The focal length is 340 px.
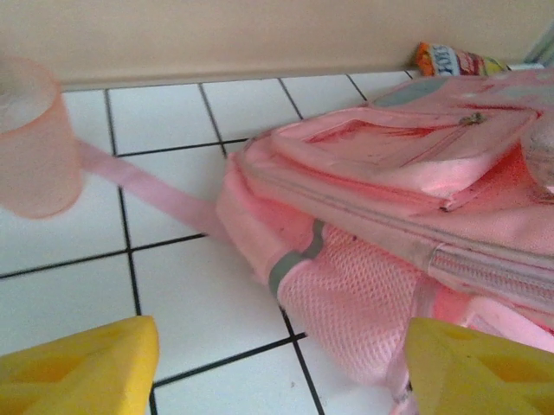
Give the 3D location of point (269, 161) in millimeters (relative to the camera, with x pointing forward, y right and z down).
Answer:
(263, -4, -37)

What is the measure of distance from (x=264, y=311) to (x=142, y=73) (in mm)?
304

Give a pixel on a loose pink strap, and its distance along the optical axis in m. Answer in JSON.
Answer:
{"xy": [146, 190], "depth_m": 0.297}

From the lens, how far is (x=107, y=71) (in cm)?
37.5

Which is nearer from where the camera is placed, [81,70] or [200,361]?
[200,361]

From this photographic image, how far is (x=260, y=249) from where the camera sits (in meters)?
0.22

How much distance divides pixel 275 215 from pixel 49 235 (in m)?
0.17

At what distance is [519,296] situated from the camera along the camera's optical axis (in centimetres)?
13.6

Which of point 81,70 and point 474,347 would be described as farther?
point 81,70

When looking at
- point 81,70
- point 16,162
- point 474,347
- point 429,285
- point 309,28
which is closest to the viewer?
point 474,347

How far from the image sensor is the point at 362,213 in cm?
19.4

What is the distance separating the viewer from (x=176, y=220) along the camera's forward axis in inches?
11.25

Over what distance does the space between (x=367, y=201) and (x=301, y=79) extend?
0.29 metres

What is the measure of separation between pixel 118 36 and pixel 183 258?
0.831ft

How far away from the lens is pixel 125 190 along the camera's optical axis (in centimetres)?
29.3

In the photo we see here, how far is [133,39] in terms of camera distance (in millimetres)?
361

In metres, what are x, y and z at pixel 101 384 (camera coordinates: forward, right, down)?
(0.066, -0.034, 0.034)

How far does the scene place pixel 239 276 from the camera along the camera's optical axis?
0.27m

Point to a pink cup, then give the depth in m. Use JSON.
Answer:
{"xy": [30, 138], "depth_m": 0.212}
